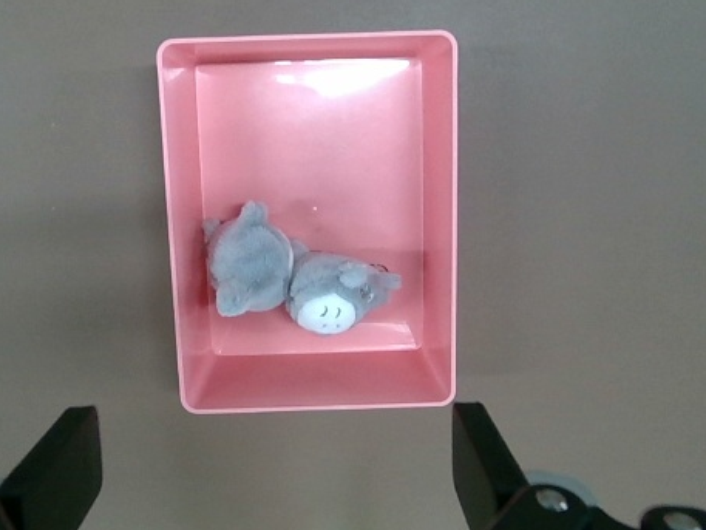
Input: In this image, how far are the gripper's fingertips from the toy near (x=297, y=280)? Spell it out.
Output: three hundred eighty-five millimetres
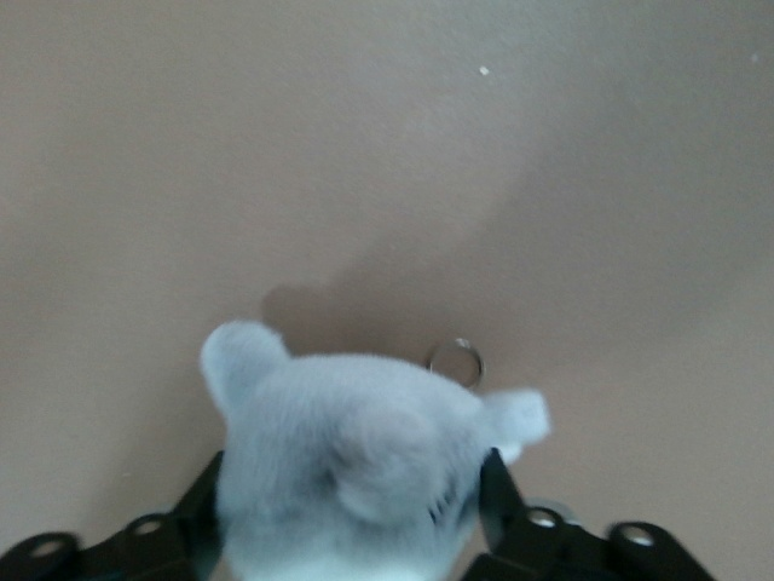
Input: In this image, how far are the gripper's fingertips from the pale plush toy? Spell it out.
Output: forty-three millimetres
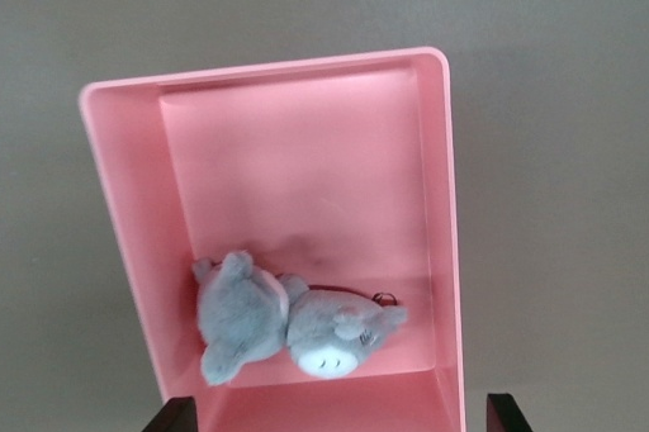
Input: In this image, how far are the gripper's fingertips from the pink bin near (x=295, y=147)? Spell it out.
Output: two hundred ninety-five millimetres
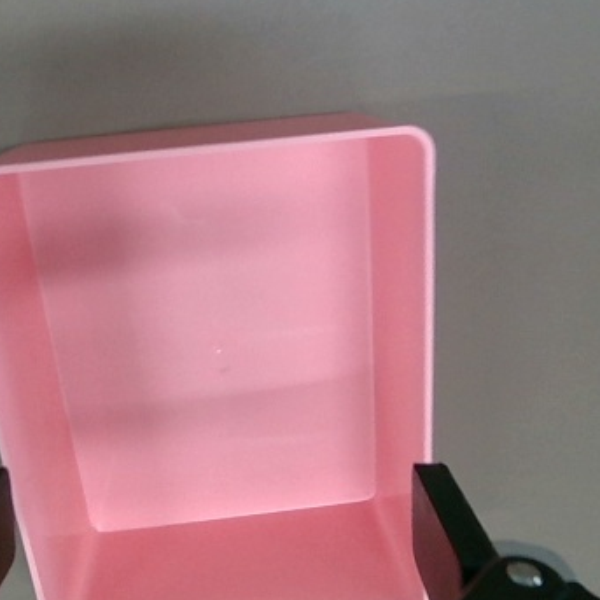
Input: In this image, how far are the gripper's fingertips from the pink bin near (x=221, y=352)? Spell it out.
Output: three hundred six millimetres
